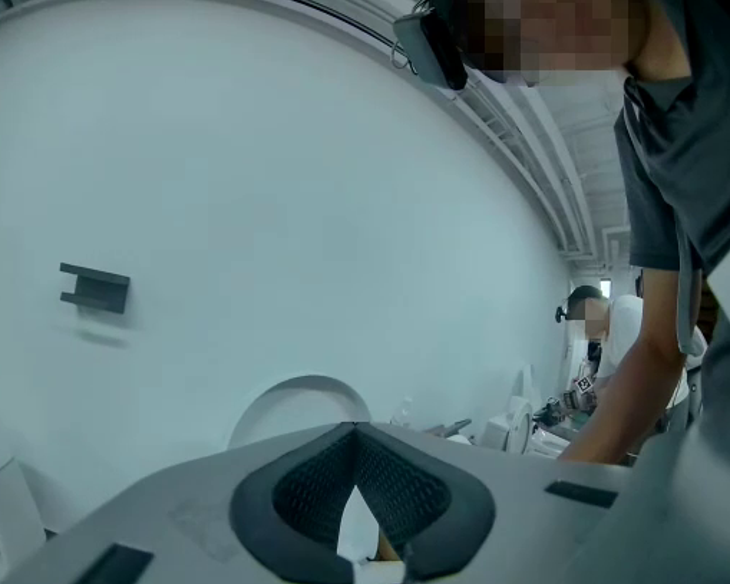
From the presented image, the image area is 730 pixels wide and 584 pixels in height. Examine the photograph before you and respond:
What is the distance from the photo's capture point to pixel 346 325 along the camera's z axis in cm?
69.6

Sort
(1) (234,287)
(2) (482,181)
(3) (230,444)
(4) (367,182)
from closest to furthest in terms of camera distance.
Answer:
(3) (230,444) < (1) (234,287) < (4) (367,182) < (2) (482,181)

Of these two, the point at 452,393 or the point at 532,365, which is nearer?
the point at 452,393

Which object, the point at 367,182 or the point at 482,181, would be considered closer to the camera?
the point at 367,182

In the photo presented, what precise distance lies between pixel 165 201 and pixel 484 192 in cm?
158.0

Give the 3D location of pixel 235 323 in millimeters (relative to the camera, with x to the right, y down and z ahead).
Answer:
(-349, 80, 523)

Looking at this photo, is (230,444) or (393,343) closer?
(230,444)

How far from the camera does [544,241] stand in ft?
6.50

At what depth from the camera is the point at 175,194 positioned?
447 millimetres

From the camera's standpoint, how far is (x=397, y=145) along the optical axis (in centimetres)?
88.9

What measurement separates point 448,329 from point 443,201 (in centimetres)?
61.7

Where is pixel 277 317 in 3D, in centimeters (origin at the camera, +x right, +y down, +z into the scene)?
(-25.0, 7.1, 58.5)

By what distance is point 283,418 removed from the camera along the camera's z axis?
1.181 ft

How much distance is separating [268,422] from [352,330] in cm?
40.7

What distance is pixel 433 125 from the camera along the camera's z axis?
1059 mm

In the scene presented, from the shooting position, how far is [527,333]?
1.52m

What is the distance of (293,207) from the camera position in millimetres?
630

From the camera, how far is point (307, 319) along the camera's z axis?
0.63 meters

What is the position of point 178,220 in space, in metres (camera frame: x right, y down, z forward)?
(-0.485, -0.206, 0.453)

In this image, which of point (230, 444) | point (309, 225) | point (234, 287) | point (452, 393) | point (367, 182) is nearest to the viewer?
point (230, 444)

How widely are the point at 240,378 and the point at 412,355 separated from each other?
24.70 inches

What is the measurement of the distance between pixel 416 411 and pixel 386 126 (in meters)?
1.24

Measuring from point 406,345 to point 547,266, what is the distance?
7.187 ft
